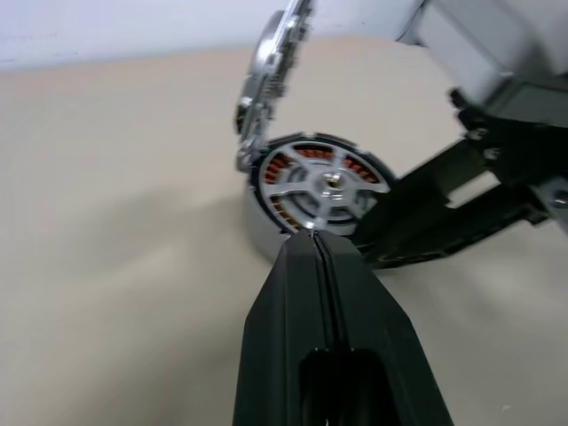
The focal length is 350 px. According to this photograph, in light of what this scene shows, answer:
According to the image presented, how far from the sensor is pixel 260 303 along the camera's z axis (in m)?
0.072

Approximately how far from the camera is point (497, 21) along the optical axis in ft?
0.258

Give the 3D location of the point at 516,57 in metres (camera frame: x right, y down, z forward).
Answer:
(0.051, -0.035, 0.077)

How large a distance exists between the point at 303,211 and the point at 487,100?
10.8cm

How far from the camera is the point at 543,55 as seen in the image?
2.95 inches

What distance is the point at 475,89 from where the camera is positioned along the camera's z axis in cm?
8.7

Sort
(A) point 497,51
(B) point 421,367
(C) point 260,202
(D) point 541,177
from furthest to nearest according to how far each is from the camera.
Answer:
(C) point 260,202 > (D) point 541,177 > (A) point 497,51 > (B) point 421,367

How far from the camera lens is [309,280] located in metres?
0.069

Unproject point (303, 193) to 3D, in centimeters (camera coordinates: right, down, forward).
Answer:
(0.9, -1.2, 18.9)

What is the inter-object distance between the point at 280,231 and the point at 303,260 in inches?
3.83

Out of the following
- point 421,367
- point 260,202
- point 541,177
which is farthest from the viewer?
point 260,202

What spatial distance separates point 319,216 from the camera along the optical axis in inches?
7.14

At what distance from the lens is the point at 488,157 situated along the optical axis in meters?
0.126

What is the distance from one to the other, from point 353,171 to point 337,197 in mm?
26

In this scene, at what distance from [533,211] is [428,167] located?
4.3 centimetres

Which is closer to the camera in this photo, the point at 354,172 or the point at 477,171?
the point at 477,171

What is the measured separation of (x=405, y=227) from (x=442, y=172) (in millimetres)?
28

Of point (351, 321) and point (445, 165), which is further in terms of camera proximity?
point (445, 165)

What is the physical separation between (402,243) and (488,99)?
0.274 feet

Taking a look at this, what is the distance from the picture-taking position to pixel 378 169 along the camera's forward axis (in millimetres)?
212

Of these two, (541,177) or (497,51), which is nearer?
(497,51)

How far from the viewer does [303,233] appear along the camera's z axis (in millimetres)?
90

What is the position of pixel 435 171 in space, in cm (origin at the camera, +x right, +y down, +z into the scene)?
(6.4, -1.9, 15.0)
